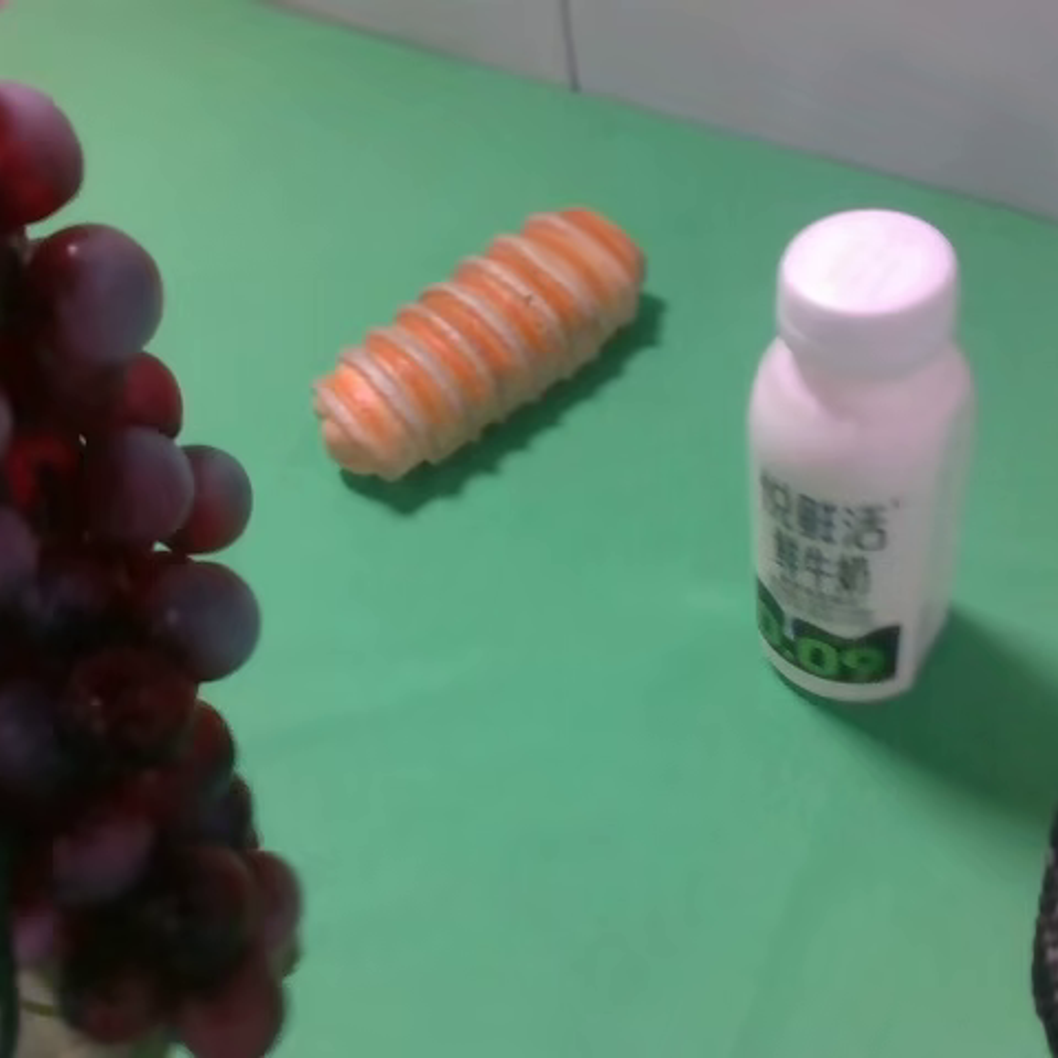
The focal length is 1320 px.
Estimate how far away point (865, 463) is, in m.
0.321
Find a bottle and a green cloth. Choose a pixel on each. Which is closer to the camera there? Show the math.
Bottle: at (865, 391), depth ≈ 31.1 cm
Green cloth: at (576, 836), depth ≈ 39.0 cm
Comparison: 31.1 < 39.0
Answer: bottle
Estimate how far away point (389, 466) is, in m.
0.473
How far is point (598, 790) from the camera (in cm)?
39.8
